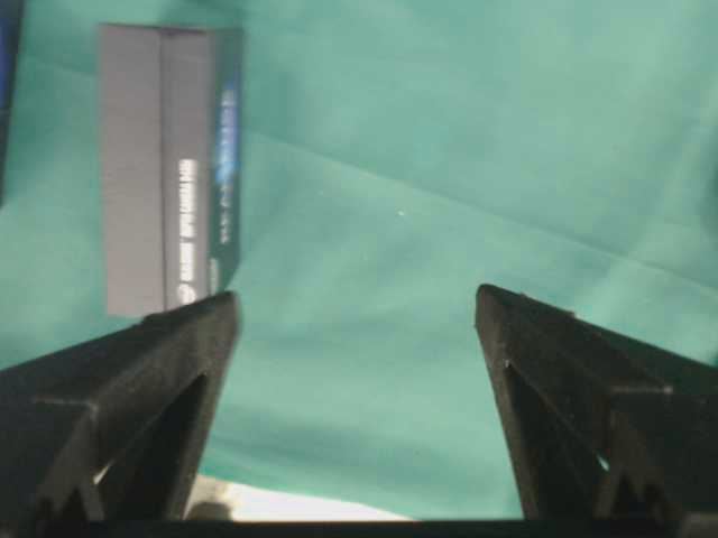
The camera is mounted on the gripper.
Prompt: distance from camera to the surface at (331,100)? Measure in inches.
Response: around 16.7 inches

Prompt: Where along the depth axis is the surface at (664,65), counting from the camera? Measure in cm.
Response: around 40.7 centimetres

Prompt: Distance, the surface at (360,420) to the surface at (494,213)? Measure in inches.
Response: around 6.5 inches

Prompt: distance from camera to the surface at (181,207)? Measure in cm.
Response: around 35.1 centimetres

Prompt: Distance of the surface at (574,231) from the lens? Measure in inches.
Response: around 17.4 inches

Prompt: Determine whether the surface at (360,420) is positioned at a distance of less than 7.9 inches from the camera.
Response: no

